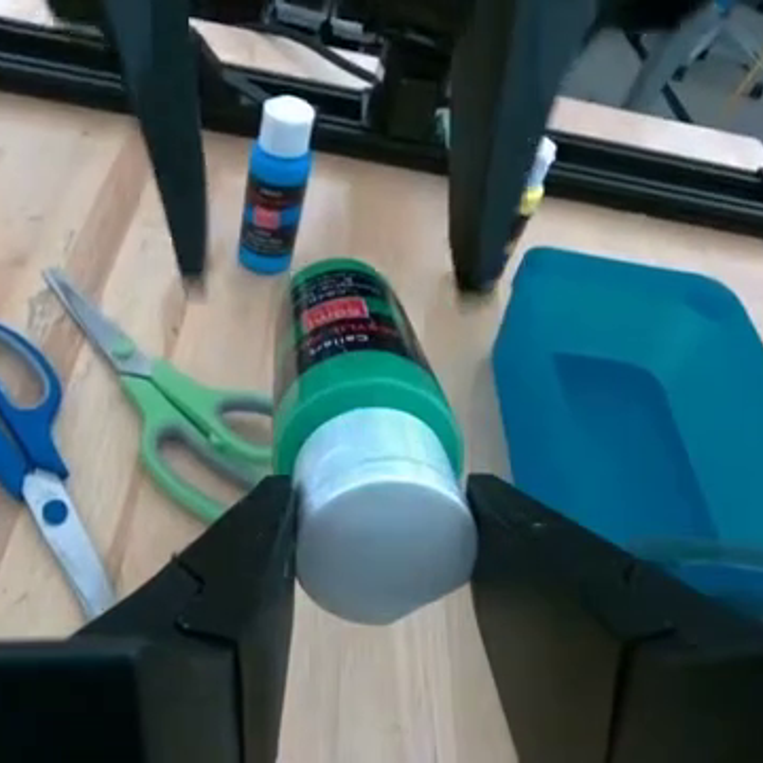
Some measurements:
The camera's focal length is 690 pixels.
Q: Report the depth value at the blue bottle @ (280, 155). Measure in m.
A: Along the camera's viewing axis, the blue bottle @ (280, 155) is 0.364m out.
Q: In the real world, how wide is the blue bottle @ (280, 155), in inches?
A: A grasp on the blue bottle @ (280, 155) requires a jaw opening of about 1.2in.
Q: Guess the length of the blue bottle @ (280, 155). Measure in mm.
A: The object referred to as the blue bottle @ (280, 155) is roughly 100mm long.
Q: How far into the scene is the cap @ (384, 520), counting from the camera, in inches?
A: In this image, the depth of the cap @ (384, 520) is roughly 3.8in.
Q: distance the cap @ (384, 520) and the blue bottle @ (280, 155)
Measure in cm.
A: A straight line from the cap @ (384, 520) to the blue bottle @ (280, 155) would be 30.3cm long.
